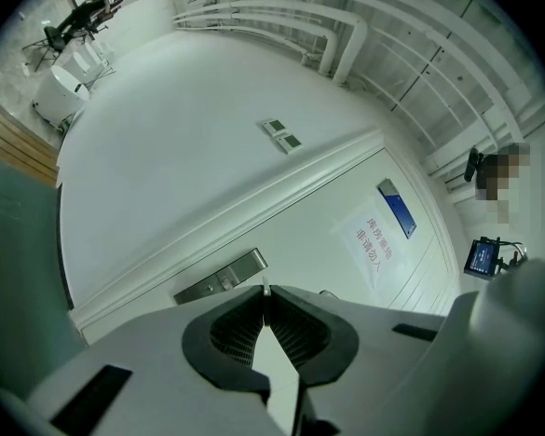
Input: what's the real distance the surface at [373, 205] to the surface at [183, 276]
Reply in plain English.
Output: The distance is about 29.4 inches.
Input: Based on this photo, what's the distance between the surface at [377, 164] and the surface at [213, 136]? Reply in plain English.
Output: ~30.4 inches
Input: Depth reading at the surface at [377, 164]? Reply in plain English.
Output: Looks like 22.8 inches.
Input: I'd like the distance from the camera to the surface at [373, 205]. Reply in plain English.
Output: Its depth is about 20.2 inches.
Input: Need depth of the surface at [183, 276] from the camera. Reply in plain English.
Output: About 15.0 inches.
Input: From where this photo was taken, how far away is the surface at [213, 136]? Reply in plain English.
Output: Approximately 20.3 inches.
